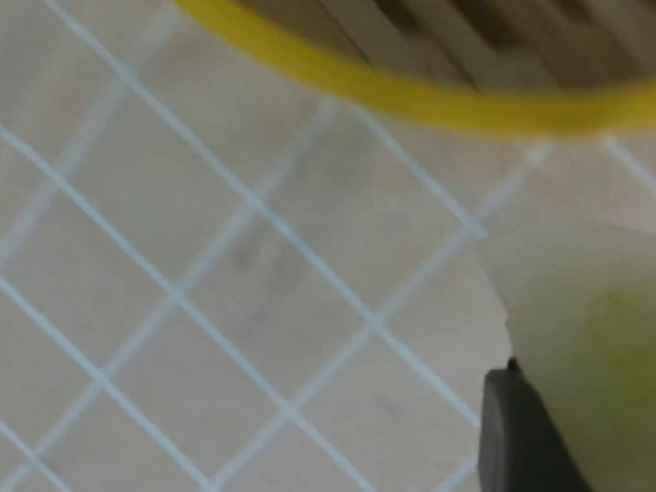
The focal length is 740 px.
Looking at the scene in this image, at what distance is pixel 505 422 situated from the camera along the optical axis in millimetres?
93

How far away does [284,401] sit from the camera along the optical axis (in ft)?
0.775

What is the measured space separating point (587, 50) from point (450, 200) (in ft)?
0.178

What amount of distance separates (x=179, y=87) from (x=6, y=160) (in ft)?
0.210

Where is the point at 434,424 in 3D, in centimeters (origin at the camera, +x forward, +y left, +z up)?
(22.8, -3.3, -5.5)

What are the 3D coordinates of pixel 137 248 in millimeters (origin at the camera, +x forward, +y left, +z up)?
(235, 61, -1)

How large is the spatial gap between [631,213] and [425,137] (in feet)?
0.196

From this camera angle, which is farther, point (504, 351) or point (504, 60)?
point (504, 351)

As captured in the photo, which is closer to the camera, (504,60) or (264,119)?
(504,60)

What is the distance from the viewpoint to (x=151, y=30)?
220 millimetres

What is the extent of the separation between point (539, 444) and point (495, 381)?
1.7cm

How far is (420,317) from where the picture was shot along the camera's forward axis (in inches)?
8.77

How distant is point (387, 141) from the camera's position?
21.4 centimetres

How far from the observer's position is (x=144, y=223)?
0.233 meters

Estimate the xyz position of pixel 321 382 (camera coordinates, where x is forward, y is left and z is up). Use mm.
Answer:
(233, 2, -43)

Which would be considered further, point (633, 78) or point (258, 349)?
point (258, 349)

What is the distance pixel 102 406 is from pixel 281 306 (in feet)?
0.239

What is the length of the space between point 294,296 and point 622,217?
0.317 feet

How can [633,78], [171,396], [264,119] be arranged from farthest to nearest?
[171,396]
[264,119]
[633,78]

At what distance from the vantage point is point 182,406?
0.243 metres

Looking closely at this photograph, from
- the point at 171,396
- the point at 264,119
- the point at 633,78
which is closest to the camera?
the point at 633,78

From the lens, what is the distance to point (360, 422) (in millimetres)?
233

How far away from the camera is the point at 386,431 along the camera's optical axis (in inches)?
9.12
